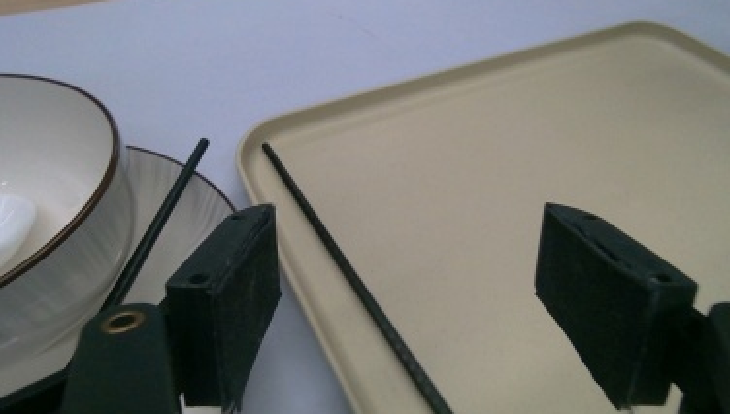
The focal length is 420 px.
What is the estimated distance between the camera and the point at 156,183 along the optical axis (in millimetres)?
191

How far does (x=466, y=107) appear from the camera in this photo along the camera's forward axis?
27.9 cm

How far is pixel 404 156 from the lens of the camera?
24.5 cm

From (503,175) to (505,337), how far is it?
0.098 metres

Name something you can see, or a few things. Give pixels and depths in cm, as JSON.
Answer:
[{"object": "bowl", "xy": [12, 208], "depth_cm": 16.9}]

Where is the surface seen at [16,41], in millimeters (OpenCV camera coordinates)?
(-249, -118, 299)

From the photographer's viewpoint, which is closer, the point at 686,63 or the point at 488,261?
the point at 488,261

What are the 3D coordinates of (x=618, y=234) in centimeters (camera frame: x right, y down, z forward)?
(5.0, 0.5, 8.3)

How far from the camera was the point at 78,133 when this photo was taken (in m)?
0.161

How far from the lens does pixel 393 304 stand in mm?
184

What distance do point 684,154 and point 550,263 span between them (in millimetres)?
235

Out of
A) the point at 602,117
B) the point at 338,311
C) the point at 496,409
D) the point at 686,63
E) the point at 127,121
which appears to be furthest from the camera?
the point at 686,63

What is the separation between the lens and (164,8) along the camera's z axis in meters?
0.343

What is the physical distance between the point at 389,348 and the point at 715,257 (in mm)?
175

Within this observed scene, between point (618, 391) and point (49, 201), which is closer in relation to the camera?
point (618, 391)

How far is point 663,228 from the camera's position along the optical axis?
22.2 centimetres

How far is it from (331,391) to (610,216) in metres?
0.172

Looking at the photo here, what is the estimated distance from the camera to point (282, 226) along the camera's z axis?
8.12 inches
